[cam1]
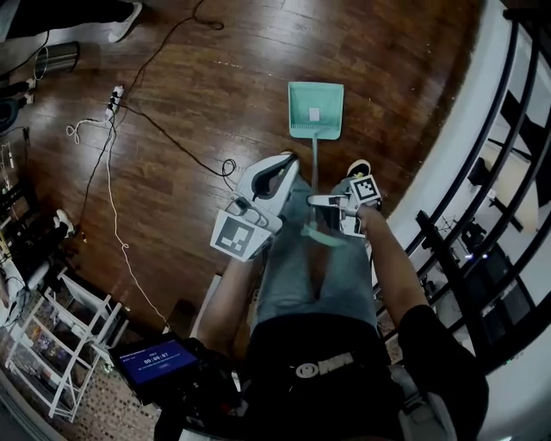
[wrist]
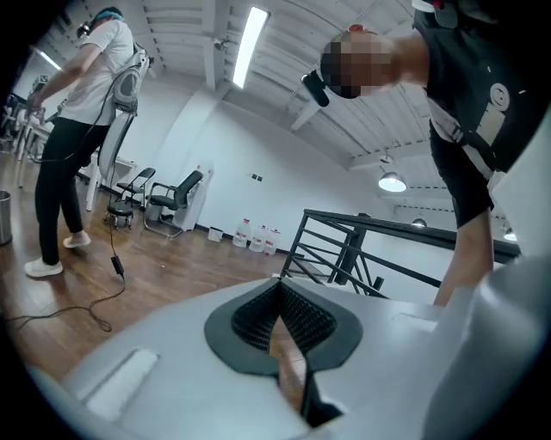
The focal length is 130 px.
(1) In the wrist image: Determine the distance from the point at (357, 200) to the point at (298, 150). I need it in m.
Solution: about 2.17 meters
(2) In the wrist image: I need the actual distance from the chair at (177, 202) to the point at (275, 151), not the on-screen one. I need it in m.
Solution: about 2.03 meters
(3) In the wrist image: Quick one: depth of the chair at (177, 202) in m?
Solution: about 1.37 meters
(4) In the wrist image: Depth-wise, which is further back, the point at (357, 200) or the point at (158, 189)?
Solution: the point at (357, 200)
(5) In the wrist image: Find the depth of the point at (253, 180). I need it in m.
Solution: about 2.44 meters
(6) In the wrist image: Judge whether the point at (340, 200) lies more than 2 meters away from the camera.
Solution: yep
